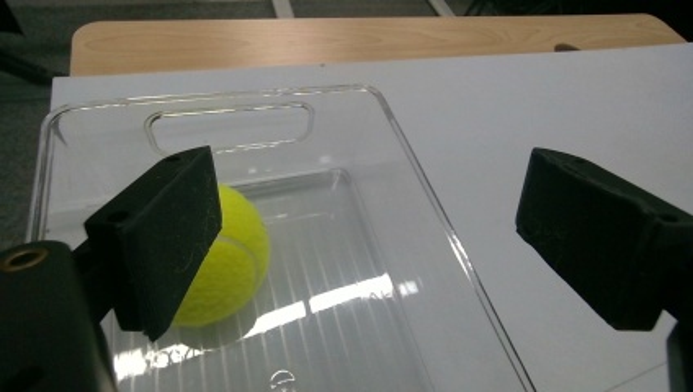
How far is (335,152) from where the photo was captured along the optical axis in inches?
10.42

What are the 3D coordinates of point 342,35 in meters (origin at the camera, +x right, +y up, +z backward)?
(-0.004, 0.176, -0.387)

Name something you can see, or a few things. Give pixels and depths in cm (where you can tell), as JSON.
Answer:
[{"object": "clear plastic tray", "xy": [425, 221]}, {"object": "yellow tennis ball", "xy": [232, 262], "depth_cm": 16.1}]

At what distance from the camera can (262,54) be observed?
0.34 m

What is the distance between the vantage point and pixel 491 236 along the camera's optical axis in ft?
0.83

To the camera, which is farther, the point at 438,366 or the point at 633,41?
the point at 633,41

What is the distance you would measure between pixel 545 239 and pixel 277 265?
15.8cm

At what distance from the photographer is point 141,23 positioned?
0.34m

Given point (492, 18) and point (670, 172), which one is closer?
point (670, 172)

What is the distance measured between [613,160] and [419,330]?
0.859ft

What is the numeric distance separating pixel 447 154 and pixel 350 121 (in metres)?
0.10

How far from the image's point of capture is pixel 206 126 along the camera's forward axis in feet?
0.84

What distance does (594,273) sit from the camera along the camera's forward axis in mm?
71

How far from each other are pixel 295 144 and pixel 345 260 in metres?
0.10

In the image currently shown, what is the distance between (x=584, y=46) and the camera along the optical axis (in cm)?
47.9

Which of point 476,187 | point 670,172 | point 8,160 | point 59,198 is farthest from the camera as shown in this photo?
point 8,160

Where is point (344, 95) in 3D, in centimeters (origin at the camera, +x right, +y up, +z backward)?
(-0.1, 5.6, -19.8)

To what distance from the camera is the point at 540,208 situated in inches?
3.35
